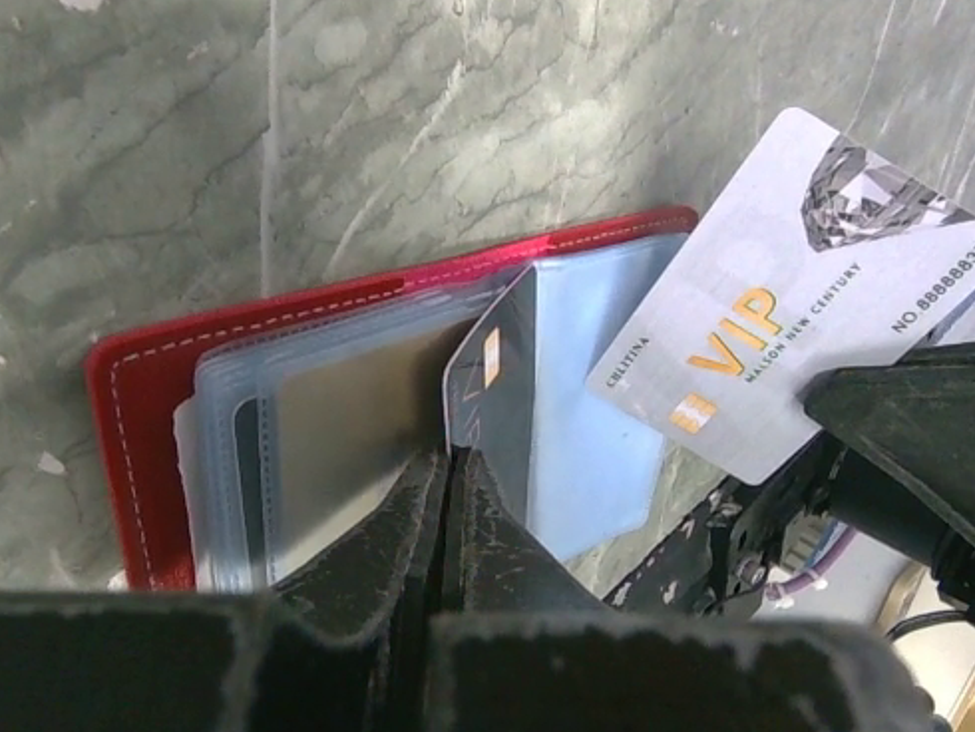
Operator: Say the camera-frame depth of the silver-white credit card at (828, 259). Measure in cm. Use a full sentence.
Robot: The camera is separated from the silver-white credit card at (828, 259) by 16.4cm.
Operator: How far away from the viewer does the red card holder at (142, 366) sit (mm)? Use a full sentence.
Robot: The depth of the red card holder at (142, 366) is 119mm.
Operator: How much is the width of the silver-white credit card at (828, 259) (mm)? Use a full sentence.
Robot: The silver-white credit card at (828, 259) is approximately 50mm in width.
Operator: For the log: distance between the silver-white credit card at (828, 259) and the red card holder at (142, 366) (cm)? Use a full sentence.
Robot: Measured point to point, the silver-white credit card at (828, 259) and the red card holder at (142, 366) are 13.5cm apart.
